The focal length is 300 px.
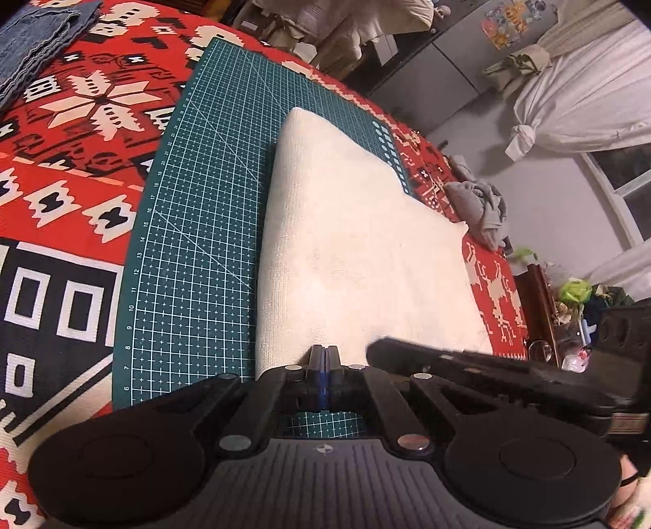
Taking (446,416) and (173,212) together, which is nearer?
(446,416)

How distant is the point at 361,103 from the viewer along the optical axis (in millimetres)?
402

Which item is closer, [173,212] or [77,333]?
[77,333]

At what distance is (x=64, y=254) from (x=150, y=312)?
0.191 feet

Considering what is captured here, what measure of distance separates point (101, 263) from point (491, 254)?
548mm

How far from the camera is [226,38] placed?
0.270 meters

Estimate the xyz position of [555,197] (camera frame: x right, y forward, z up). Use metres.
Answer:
(1.085, 1.070, 0.410)

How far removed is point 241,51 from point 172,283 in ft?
0.998

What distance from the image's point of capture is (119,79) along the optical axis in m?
0.160

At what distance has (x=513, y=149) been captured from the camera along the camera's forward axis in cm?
118.1

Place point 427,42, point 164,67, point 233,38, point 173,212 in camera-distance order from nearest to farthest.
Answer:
1. point 173,212
2. point 164,67
3. point 233,38
4. point 427,42

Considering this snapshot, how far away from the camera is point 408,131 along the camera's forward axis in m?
0.473

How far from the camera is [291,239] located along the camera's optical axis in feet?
0.576

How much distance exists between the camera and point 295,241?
17.7 cm

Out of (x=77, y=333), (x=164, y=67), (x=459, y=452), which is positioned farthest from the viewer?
(x=164, y=67)

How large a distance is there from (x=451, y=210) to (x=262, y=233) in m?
0.345

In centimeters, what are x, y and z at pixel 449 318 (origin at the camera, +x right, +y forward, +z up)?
(12.4, 28.1, -3.3)

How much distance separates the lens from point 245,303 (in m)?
0.171

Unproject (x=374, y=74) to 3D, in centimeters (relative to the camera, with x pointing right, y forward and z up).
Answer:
(28.1, 139.5, 118.7)

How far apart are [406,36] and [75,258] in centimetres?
183.9

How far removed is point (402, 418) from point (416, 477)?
0.071 ft

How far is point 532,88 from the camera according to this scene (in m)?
1.055

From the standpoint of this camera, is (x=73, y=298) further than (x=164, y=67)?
No
